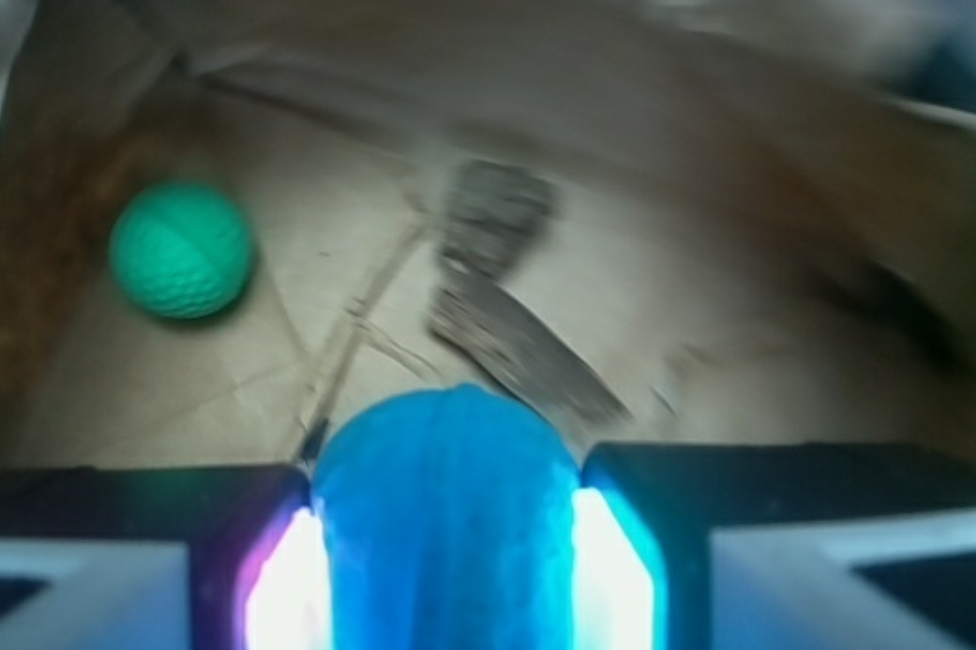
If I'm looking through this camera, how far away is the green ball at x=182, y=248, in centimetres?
The estimated depth of the green ball at x=182, y=248 from the camera is 16.8 centimetres.
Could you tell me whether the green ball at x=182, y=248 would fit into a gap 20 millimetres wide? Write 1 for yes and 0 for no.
0
